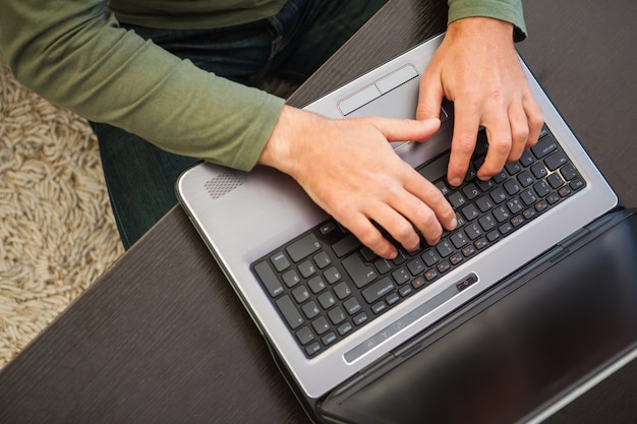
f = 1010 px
[request] What's your best estimate of how long the speaker grille is, in inches? Format: JSON
[reply] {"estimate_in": 1.6}
[request] What's your best estimate of how long the laptop keyboard is, in inches? Format: JSON
[reply] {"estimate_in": 13.5}
[request] Longest side of the silver laptop body — how long, in inches? Format: JSON
[reply] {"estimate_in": 16.1}
